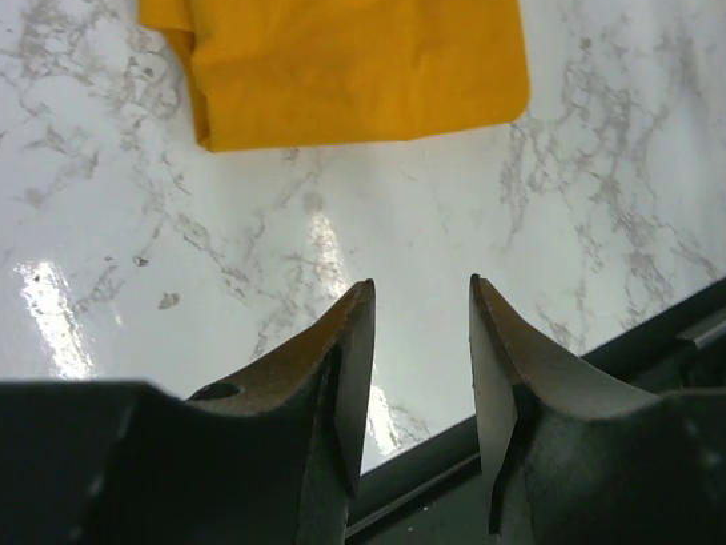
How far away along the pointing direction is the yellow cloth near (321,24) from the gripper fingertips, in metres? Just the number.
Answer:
0.188
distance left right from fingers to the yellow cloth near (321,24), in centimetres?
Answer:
left: 5.5
